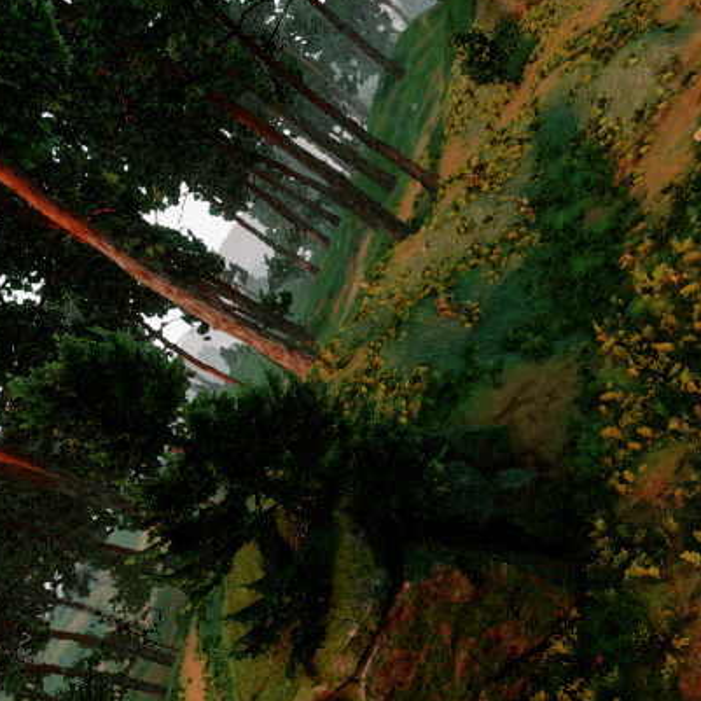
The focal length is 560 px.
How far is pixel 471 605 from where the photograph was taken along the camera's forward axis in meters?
5.82

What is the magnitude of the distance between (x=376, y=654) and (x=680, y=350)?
608 centimetres

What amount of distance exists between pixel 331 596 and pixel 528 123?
1728 centimetres

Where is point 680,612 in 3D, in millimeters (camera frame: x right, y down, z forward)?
(3607, 2859, 5523)

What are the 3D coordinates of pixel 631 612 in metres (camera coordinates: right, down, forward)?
(3.27, 3.04, 5.94)

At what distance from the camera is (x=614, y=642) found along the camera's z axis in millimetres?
5823

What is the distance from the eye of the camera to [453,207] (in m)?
18.9

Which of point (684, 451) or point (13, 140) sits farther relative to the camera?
point (13, 140)

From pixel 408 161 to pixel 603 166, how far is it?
1540cm

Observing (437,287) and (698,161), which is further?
(437,287)

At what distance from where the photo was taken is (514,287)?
15.1 metres

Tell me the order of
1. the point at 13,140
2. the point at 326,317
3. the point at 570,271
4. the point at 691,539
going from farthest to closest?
1. the point at 326,317
2. the point at 13,140
3. the point at 570,271
4. the point at 691,539

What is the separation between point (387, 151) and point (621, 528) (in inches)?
1004

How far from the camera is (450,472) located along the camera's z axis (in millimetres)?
7078

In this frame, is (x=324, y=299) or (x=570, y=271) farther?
(x=324, y=299)

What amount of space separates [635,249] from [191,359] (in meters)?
33.5

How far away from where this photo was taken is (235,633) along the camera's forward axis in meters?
7.51

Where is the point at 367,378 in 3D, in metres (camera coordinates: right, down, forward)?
(0.58, 0.81, 15.64)

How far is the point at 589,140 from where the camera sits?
52.6ft

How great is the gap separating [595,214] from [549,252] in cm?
152

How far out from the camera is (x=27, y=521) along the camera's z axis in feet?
210

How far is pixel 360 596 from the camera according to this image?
541 cm

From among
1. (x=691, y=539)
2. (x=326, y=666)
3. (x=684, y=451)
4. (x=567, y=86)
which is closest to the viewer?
(x=326, y=666)
